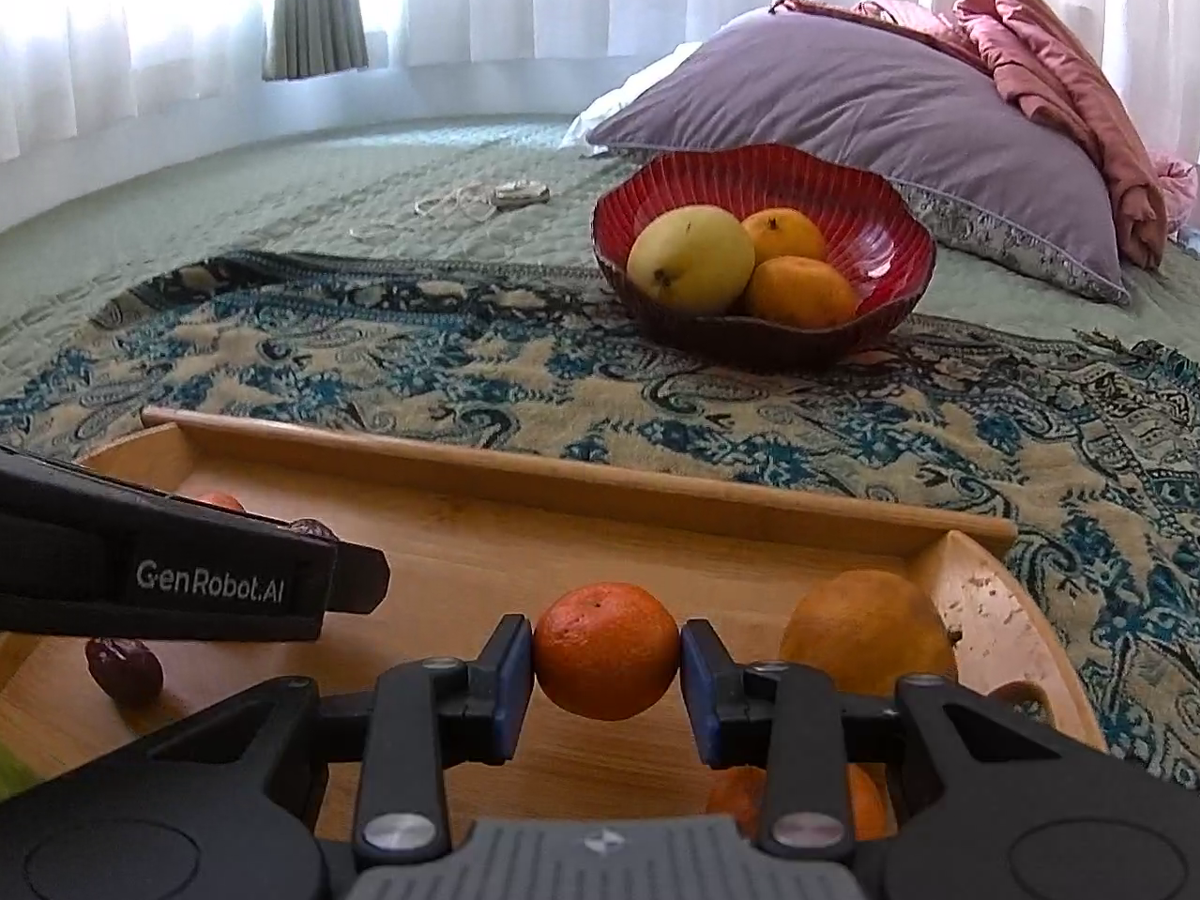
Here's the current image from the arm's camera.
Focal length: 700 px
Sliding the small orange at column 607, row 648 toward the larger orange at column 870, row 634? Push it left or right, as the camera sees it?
Right.
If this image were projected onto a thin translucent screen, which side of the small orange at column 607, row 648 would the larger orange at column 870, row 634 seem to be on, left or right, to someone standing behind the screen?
Left.
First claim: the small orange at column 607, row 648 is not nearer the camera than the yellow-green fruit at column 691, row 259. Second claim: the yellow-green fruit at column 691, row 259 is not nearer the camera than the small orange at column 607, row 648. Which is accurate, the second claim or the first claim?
The second claim.
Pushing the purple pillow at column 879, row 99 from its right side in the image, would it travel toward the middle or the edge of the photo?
The middle.
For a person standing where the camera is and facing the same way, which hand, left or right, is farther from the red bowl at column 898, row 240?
Left.
